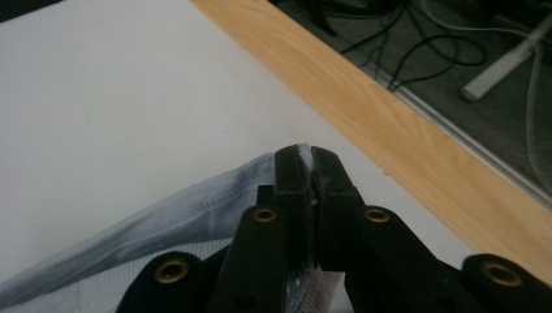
Can the camera see the wooden strip right now? Reply YES or NO. YES
